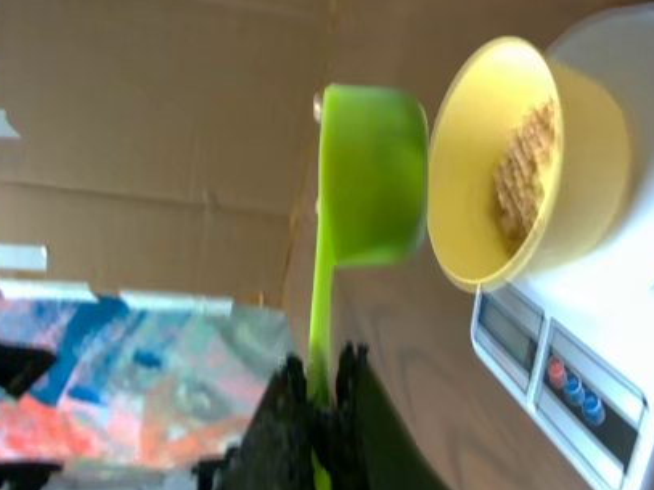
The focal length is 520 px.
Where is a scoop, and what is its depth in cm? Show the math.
Pixel: (371, 116)
Opposite edges: (317, 244), (416, 248)
Apparent span = sqrt((416 - 317)**2 + (248 - 244)**2) = 99 px
True span ~ 2.1 cm
Distance = focal length * true span / apparent span = 520 * 2.1 / 99 = 11.0 cm
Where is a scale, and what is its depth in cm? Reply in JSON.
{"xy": [600, 333], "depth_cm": 24.6}
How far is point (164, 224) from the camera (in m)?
1.04
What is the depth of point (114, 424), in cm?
115.3
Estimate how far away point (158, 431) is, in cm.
117.7
